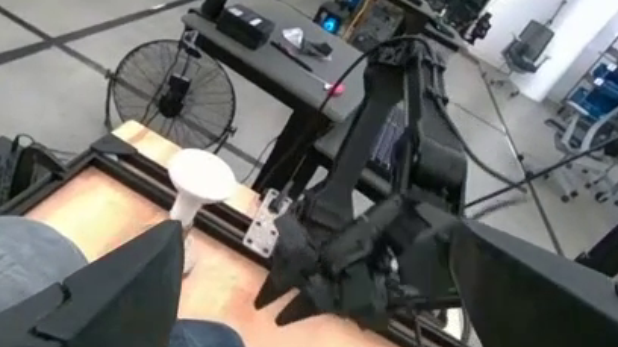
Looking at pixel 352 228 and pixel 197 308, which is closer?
pixel 352 228

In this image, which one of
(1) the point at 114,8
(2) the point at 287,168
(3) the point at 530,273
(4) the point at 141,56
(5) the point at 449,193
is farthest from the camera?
(1) the point at 114,8

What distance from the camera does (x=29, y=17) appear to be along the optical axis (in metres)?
2.79

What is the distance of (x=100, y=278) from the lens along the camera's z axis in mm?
74

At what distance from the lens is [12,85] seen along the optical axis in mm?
2249

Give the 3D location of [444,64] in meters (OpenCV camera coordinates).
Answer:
(0.180, -0.147, 0.667)

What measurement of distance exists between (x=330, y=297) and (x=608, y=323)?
0.49 metres

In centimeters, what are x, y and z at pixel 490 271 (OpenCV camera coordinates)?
(3.3, 1.8, 9.4)

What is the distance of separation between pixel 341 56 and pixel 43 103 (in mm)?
1582

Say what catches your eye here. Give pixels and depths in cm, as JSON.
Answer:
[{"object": "floor fan", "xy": [173, 105], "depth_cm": 216.6}]

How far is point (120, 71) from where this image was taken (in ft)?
7.04

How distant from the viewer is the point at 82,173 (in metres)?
0.77

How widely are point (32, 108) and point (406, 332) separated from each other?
207.5cm

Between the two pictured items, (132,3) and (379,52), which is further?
(132,3)

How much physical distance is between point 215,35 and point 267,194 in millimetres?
453

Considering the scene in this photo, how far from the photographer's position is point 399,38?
27.44 inches

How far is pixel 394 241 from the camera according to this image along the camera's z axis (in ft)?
1.70

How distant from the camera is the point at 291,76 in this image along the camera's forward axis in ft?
3.85
